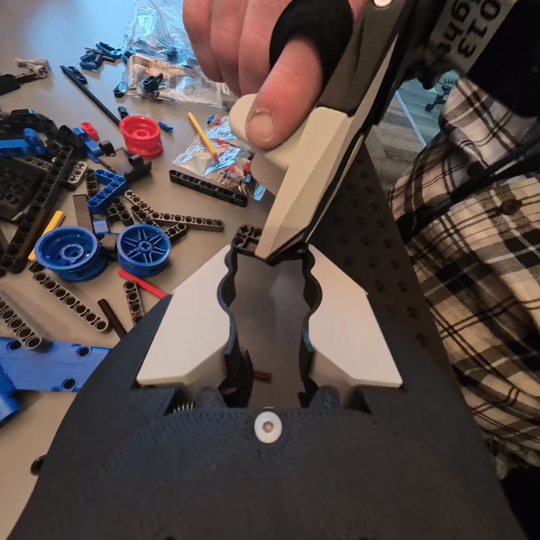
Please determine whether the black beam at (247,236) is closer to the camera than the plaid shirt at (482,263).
yes

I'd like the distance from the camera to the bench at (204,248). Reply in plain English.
Approximately 7.1 inches.

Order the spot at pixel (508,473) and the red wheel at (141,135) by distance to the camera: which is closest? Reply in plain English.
That's the red wheel at (141,135).

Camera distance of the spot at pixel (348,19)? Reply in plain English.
I'd estimate 3.3 inches.

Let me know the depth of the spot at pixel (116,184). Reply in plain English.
6.9 inches from the camera.

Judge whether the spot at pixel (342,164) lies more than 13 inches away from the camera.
no

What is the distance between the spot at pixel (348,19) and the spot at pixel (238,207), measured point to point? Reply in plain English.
My estimate is 5.6 inches.

